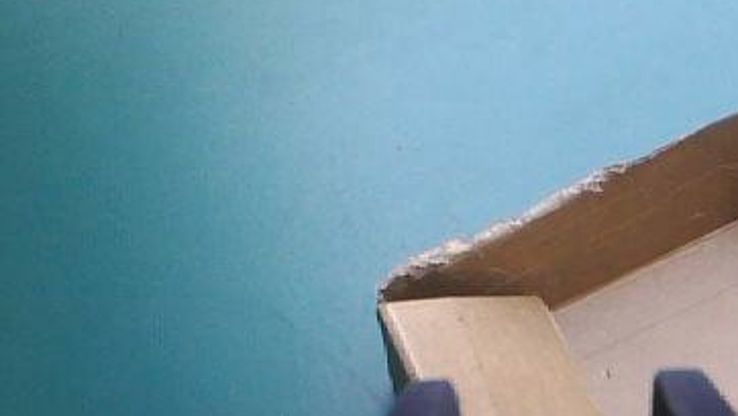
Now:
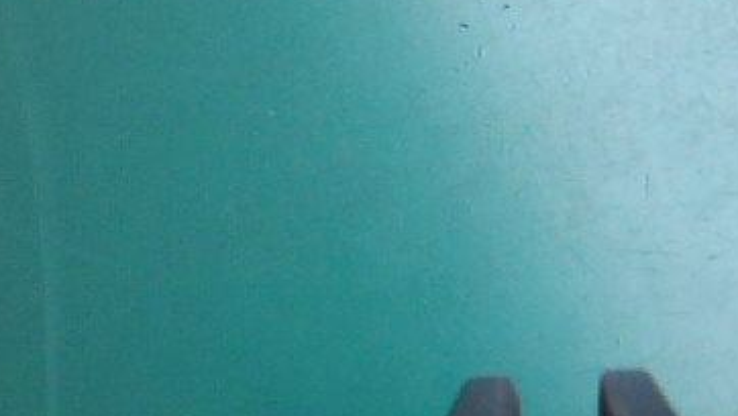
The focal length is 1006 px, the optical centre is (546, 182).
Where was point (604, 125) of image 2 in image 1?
out of view
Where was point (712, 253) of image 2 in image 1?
out of view
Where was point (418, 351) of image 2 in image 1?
out of view
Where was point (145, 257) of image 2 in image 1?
out of view
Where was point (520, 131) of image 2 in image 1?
out of view
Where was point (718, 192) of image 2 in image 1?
out of view
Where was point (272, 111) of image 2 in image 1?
out of view
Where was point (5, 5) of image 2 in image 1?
out of view
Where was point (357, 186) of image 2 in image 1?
out of view
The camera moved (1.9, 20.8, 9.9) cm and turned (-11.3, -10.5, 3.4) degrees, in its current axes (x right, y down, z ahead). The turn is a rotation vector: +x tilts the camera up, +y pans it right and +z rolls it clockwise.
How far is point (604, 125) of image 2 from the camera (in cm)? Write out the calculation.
In image 1: out of view, so can't triangulate
Depth by eye ~ 33.9 cm
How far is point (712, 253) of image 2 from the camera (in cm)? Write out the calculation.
In image 1: out of view, so can't triangulate
Depth by eye ~ 32.1 cm
